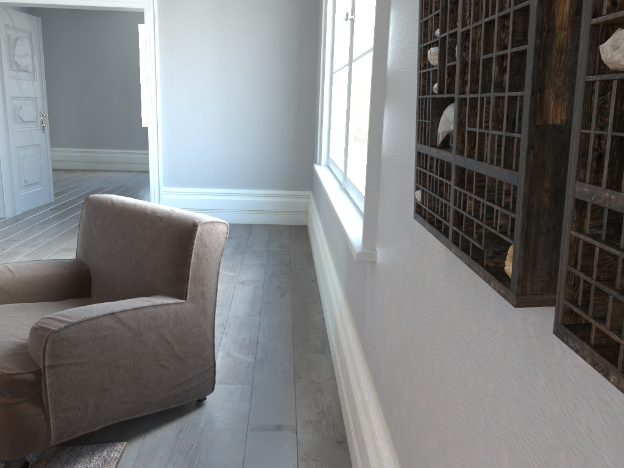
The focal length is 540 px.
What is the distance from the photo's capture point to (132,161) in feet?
30.8

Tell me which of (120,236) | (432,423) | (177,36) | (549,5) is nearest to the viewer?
(549,5)

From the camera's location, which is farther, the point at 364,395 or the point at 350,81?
the point at 350,81

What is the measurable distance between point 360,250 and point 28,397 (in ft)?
3.64

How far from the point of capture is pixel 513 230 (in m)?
0.60

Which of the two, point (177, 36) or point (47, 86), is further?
point (47, 86)

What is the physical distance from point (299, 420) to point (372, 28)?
34.6 ft

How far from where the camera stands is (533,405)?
65cm

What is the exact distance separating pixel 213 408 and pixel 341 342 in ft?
1.95

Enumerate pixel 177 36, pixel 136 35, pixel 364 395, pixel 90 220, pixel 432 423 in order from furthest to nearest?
1. pixel 136 35
2. pixel 177 36
3. pixel 90 220
4. pixel 364 395
5. pixel 432 423

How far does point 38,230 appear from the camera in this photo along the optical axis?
5.06m

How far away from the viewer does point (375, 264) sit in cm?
176

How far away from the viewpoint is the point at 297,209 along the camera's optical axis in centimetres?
562

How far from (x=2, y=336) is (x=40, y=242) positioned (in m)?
3.14

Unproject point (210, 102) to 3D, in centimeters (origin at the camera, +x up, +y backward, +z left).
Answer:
(128, -538, 101)

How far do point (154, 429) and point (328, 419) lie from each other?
679mm

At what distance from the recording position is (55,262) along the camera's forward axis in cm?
235

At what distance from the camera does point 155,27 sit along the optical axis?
16.9 feet

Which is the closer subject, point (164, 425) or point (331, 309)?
point (164, 425)

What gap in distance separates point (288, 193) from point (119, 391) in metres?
3.89

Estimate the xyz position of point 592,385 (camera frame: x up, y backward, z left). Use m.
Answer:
(-0.15, -0.53, -0.28)

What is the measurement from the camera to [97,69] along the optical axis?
906 centimetres

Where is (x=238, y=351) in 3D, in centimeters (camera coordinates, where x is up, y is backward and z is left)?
(-61, -274, 37)
